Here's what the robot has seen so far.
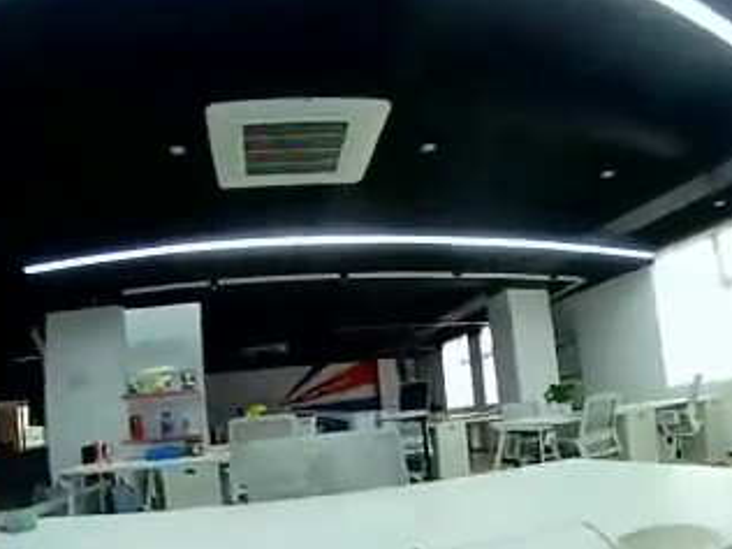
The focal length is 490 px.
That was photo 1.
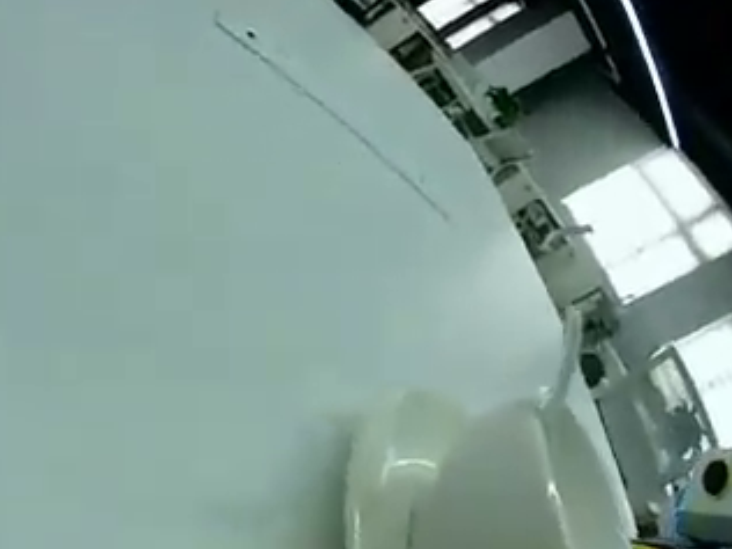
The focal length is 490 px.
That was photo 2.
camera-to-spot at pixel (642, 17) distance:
3.42 meters.
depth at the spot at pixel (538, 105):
6.25 meters.
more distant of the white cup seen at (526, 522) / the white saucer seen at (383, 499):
The white saucer.
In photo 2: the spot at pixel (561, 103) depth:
6.04 meters.
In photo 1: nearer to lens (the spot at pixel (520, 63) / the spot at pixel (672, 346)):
The spot at pixel (520, 63).
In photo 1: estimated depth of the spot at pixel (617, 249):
5.03 meters.
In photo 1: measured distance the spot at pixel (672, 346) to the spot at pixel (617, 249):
1.43 meters.
